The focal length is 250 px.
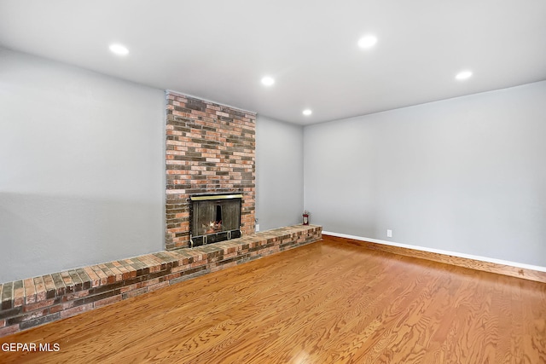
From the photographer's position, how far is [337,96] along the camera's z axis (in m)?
3.83

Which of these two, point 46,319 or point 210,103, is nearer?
point 46,319

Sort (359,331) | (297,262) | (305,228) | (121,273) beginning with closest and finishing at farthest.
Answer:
(359,331) < (121,273) < (297,262) < (305,228)

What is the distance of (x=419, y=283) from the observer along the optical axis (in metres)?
3.03

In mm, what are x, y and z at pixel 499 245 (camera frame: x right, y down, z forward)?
(3136, 874, 3455)

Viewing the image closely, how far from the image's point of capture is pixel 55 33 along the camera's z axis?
7.25ft

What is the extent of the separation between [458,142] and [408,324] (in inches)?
117

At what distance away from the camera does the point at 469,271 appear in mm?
3492

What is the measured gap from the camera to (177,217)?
3629 mm

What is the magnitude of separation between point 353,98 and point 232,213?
273 centimetres

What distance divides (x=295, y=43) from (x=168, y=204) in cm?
263

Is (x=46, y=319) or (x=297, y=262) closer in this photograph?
(x=46, y=319)

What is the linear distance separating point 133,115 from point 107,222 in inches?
55.7

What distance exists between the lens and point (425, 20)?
202cm

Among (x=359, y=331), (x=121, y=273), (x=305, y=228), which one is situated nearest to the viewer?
(x=359, y=331)

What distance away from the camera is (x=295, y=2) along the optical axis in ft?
5.93

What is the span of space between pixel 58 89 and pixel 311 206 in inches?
183

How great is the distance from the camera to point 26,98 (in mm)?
2561

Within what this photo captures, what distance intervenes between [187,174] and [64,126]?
1505 millimetres

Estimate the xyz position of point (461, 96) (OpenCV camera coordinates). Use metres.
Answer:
(2.84, -1.29, 3.77)

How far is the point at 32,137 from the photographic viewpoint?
260cm

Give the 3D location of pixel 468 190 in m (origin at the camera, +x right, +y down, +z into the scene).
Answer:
(2.91, 0.13, 3.71)

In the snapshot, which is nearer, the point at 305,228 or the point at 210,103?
the point at 210,103
